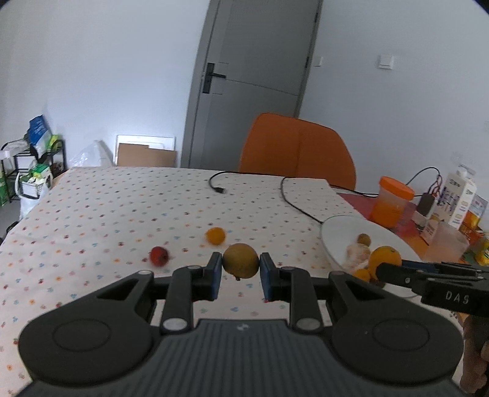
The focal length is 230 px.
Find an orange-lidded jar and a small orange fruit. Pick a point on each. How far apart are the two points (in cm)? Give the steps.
Orange-lidded jar: pixel (392, 204), depth ≈ 46.8 cm
Small orange fruit: pixel (215, 235), depth ≈ 31.3 cm
Offset across the image ≈ 40.2 cm
Depth offset = 46.8 − 31.3 = 15.5 cm
Distance = √(offset across the image² + depth offset²) = √(40.2² + 15.5²) = 43.1 cm
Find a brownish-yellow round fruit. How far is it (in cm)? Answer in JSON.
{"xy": [240, 260], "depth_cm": 14.3}
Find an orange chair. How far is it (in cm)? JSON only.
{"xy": [298, 150], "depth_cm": 82.9}
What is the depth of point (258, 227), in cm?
37.5
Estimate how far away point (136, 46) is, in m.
1.19
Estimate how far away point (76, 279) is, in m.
0.20
